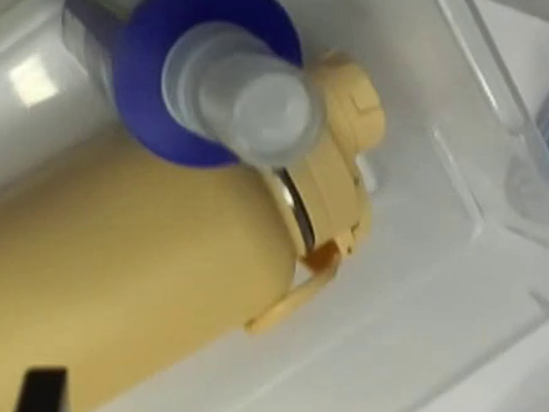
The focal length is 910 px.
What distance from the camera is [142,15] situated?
238 millimetres

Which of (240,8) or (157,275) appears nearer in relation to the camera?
(240,8)

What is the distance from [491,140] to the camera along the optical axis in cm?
34.7

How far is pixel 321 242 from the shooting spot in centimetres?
34.2

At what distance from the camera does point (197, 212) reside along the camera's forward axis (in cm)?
31.7

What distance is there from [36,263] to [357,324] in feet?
0.514

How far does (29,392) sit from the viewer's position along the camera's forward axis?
0.138 m

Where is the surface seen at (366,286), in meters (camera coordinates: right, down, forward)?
(0.039, 0.036, 0.406)

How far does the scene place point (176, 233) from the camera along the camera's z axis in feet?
1.033

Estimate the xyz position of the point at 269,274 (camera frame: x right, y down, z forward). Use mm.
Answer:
(-2, 25, 331)

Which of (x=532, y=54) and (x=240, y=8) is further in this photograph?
(x=532, y=54)

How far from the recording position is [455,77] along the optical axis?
34.2cm

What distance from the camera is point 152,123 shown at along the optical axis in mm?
243

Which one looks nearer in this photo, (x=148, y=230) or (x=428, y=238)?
(x=148, y=230)

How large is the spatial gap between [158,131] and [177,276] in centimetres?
8.4

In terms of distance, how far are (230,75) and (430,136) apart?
0.636 ft

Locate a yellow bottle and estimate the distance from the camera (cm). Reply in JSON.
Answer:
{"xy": [71, 284], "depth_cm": 30.4}

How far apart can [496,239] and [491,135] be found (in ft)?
0.199
